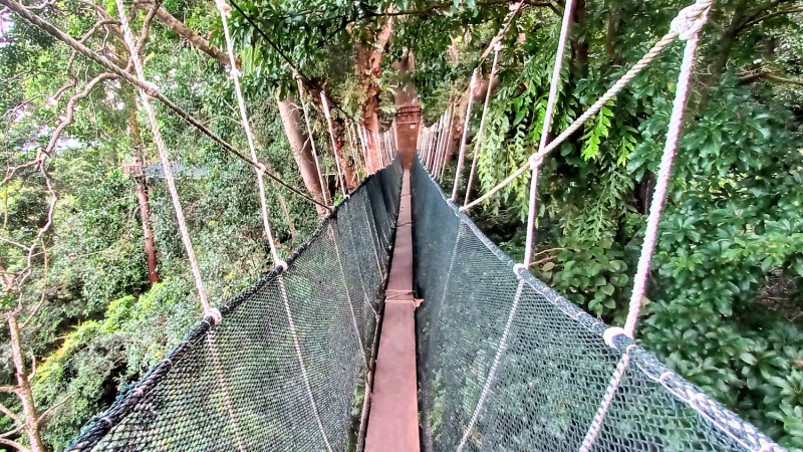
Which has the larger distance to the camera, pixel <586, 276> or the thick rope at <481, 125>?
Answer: thick rope at <481, 125>
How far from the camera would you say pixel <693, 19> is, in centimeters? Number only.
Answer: 214.8
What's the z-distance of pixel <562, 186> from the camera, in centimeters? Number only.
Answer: 381.9
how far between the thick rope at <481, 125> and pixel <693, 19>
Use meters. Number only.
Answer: 1.946
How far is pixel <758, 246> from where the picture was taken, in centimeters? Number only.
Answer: 277.4
